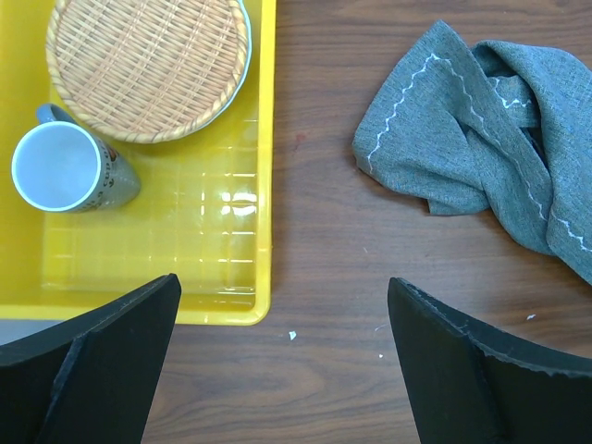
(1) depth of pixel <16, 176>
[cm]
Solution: approximately 26.4 cm
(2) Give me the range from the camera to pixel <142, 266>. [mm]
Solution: approximately 354 mm
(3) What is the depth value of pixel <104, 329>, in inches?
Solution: approximately 3.6 in
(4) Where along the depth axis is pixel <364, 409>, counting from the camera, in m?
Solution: approximately 0.348 m
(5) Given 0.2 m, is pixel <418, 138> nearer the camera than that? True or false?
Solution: false
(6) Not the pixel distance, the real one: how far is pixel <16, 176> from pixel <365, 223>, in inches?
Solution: approximately 11.5 in
